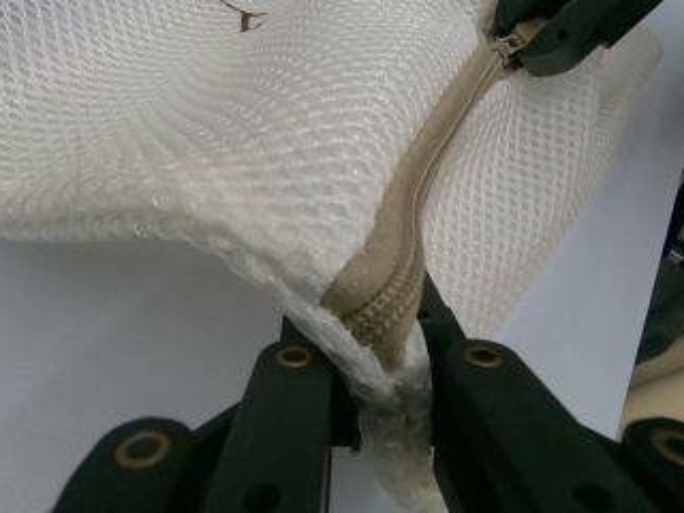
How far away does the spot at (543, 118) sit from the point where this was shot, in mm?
159 mm
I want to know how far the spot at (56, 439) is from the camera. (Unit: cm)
10.1 cm
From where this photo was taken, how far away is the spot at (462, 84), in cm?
13.5 cm
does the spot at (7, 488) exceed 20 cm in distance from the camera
no
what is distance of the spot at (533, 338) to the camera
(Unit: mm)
155 mm
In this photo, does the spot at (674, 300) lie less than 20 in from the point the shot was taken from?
yes
